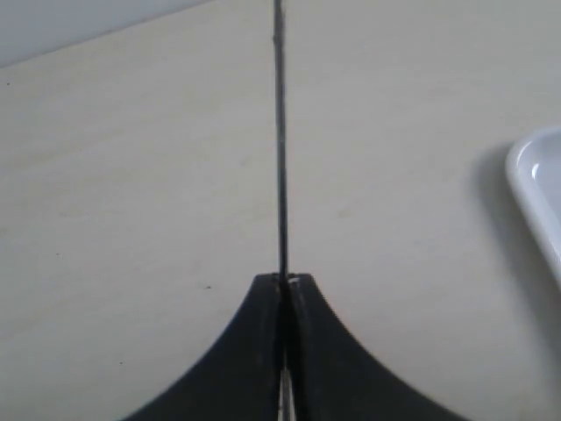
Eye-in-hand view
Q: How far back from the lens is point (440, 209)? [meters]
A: 0.245 m
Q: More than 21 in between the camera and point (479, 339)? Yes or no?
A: No
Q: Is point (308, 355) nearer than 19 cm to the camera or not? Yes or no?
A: Yes
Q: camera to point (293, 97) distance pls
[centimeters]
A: 29.3 cm
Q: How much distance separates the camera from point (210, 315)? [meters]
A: 0.233 m
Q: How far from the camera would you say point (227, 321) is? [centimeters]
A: 23.0 cm
